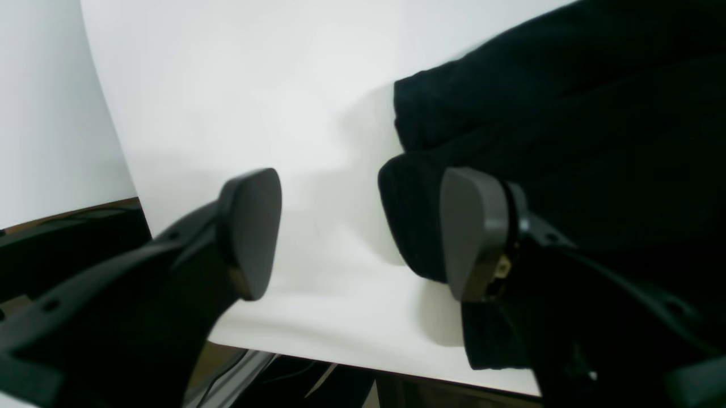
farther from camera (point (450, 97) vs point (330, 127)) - point (330, 127)
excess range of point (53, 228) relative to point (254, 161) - 66.1 cm
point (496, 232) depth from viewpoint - 7.5 cm
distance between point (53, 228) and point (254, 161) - 107.2 cm
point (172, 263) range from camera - 6.7 cm
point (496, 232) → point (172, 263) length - 7.4 cm
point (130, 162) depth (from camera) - 27.7 cm
